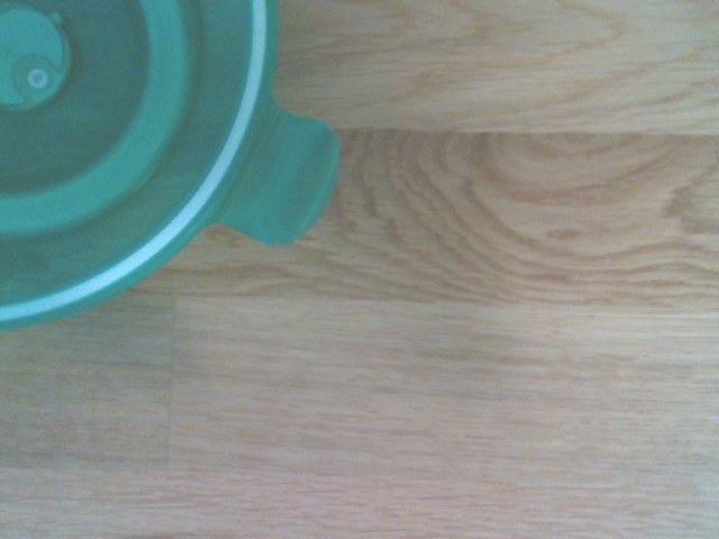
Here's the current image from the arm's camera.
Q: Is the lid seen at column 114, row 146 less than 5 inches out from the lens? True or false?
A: false
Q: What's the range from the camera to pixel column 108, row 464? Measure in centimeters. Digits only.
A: 20.4
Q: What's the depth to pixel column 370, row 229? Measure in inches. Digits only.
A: 8.0
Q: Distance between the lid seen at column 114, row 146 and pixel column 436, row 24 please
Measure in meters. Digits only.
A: 0.101
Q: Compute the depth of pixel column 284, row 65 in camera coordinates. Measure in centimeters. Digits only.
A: 20.5
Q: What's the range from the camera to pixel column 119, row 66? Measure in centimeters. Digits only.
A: 19.6
